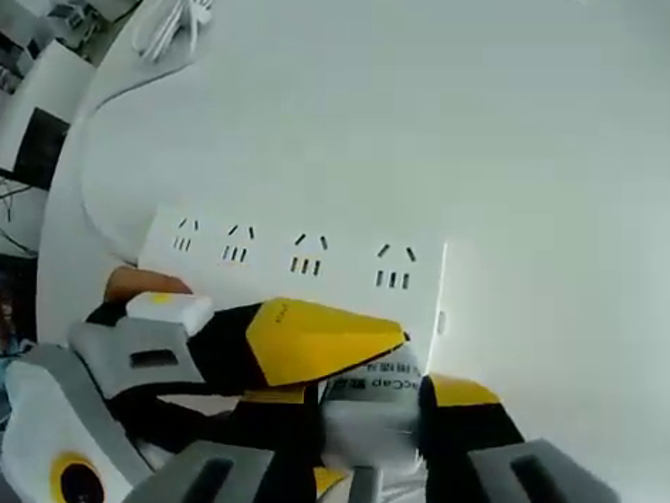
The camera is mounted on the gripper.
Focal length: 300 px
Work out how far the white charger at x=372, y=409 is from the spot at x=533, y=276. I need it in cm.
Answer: About 12.6cm, straight-line.
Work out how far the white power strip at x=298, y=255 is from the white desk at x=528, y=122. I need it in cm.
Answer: About 17.1cm, straight-line.
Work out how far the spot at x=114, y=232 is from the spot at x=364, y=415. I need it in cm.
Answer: About 29.0cm, straight-line.
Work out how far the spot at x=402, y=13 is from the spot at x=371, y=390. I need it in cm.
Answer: About 27.2cm, straight-line.
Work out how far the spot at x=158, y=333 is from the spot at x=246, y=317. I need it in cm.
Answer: About 3.3cm, straight-line.
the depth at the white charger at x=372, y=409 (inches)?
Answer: Around 3.3in.
